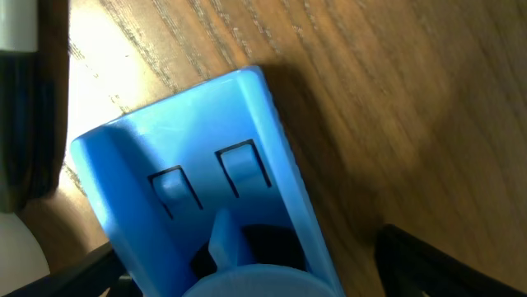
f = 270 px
**In the wrist view, how should the gripper be shifted to sit in line with the blue plastic block located at column 191, row 157, in millimetres? Roughly is fine. Count right and up as positive.**
[-20, +37]

